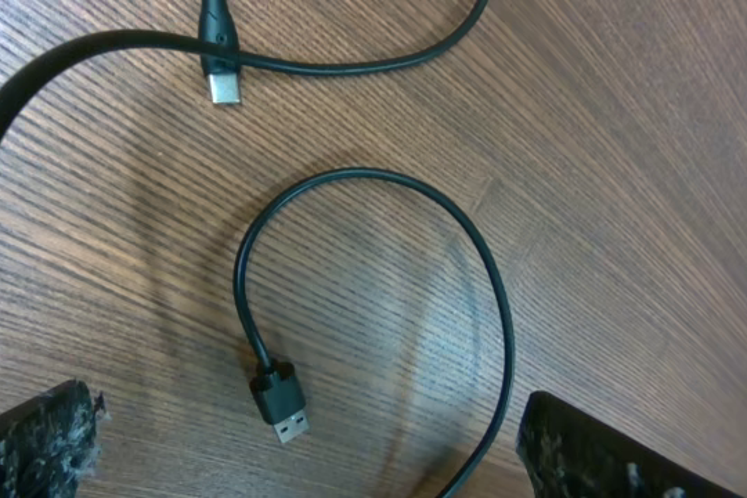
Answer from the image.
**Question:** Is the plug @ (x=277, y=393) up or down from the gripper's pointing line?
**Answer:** The gripper should go down.

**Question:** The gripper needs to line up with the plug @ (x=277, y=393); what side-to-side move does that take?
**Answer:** It's 1.1 cm to the left.

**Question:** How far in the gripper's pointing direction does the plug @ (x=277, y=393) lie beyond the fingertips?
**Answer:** About 3.7 cm.

